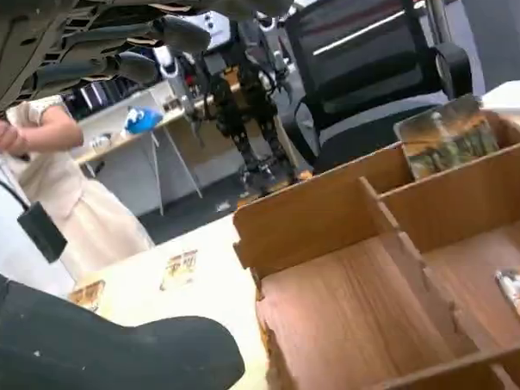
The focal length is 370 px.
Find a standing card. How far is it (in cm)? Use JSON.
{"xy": [444, 137], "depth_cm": 25.2}
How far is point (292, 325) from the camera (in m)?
0.252
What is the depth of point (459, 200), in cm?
24.0
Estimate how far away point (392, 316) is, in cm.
22.6
